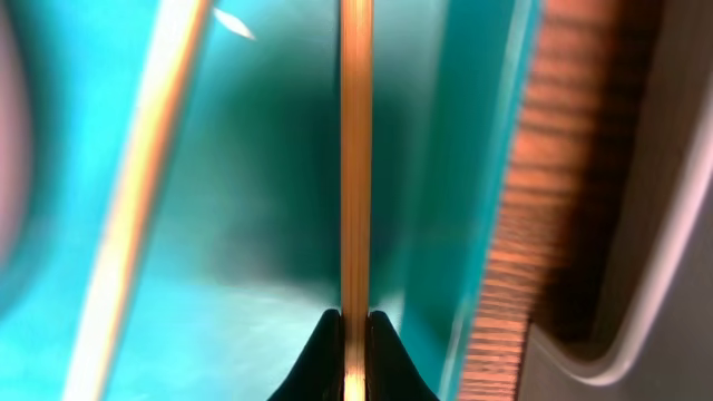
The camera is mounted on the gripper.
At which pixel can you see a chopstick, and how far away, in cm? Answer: (355,167), 9.3 cm
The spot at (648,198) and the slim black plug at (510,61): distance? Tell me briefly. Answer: I can't spot any slim black plug.
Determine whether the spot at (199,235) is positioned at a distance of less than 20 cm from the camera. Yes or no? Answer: Yes
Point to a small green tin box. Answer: I can't find the small green tin box in this picture.
